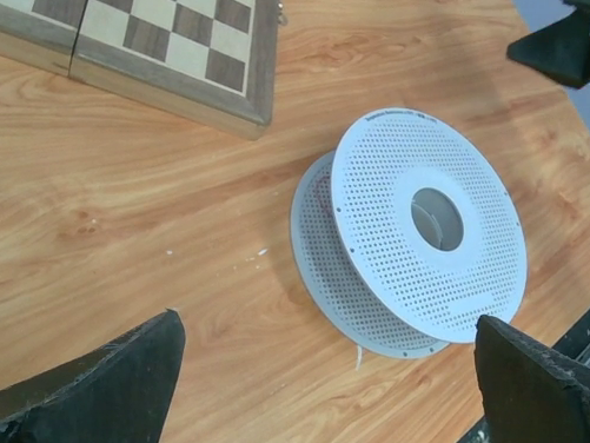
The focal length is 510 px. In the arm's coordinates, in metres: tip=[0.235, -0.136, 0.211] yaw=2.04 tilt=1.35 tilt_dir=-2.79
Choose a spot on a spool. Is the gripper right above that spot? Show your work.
Spool: pixel (408, 235)
Spot straight below the gripper: (167, 413)
Error right in the image ~ 0.144 m
Error up in the image ~ 0.131 m
Image right, in the arm's axes = (cos(yaw), sin(yaw)) = (cos(2.04), sin(2.04)) = (-0.452, 0.892)
Image up, in the arm's axes = (-sin(yaw), cos(yaw)) = (-0.892, -0.452)
Move = error right * image right + error up * image up = 0.144 * (-0.452, 0.892) + 0.131 * (-0.892, -0.452) = (-0.182, 0.069) m
Target = tip + move = (0.235, -0.136) + (-0.182, 0.069) = (0.053, -0.067) m
Length of the move = sqrt((-0.182)**2 + 0.069**2) = 0.195 m
Lined up (within 0.02 m)? 0.195 >= 0.02, so no
